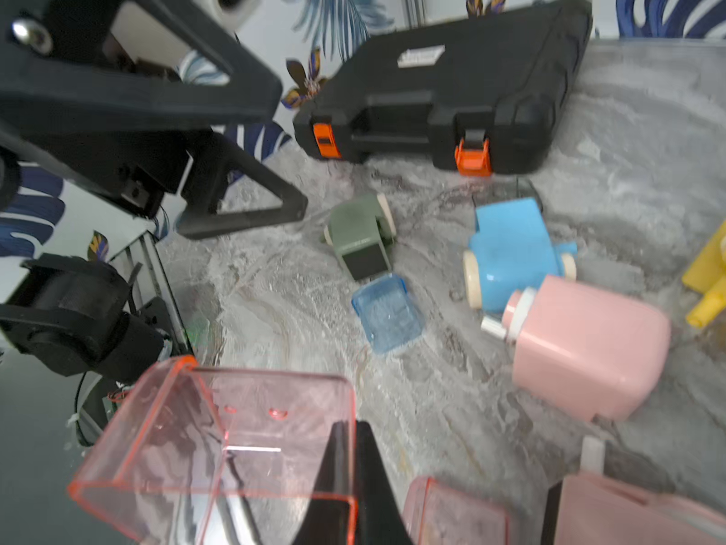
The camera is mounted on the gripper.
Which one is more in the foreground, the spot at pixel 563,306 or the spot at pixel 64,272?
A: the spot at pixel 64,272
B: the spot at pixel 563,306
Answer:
B: the spot at pixel 563,306
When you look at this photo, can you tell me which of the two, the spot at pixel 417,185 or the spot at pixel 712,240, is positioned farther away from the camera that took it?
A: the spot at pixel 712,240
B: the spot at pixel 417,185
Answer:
B: the spot at pixel 417,185
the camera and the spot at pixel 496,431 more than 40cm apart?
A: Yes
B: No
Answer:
B: No
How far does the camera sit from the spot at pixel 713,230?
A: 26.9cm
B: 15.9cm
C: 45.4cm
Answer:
A: 26.9cm
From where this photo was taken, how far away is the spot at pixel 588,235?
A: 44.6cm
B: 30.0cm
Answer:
B: 30.0cm
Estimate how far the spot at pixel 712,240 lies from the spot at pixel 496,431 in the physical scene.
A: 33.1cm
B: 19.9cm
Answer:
B: 19.9cm
